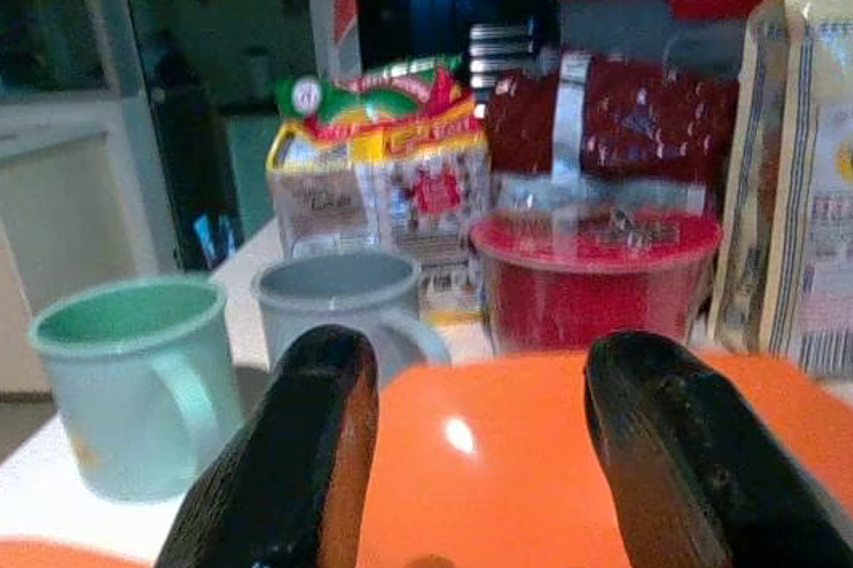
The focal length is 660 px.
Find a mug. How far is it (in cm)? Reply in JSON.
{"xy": [135, 350], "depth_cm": 25.7}
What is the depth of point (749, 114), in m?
0.335
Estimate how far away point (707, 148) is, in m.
0.370
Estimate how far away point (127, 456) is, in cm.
27.7
